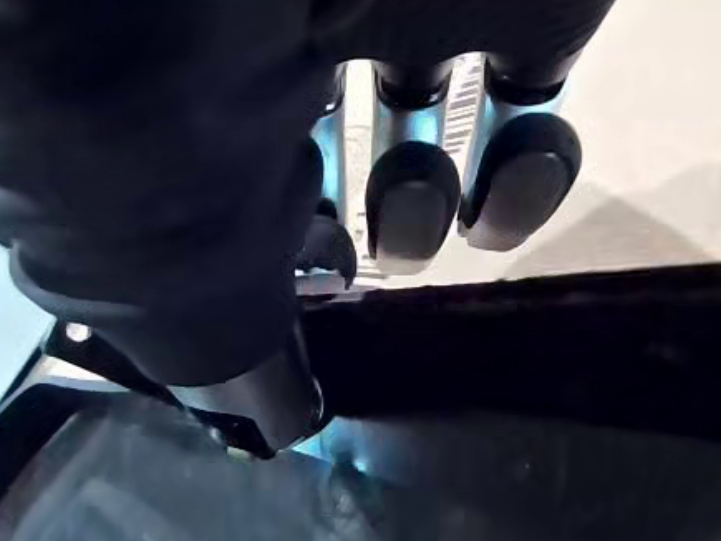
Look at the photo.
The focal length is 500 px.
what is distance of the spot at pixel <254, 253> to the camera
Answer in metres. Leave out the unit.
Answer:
0.07
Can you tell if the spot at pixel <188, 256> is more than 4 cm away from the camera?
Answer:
Yes
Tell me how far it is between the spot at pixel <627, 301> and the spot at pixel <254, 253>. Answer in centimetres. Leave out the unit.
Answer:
6
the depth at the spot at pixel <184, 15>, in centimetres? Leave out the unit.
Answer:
4
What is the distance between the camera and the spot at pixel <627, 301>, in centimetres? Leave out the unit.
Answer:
9
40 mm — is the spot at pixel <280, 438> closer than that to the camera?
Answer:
No
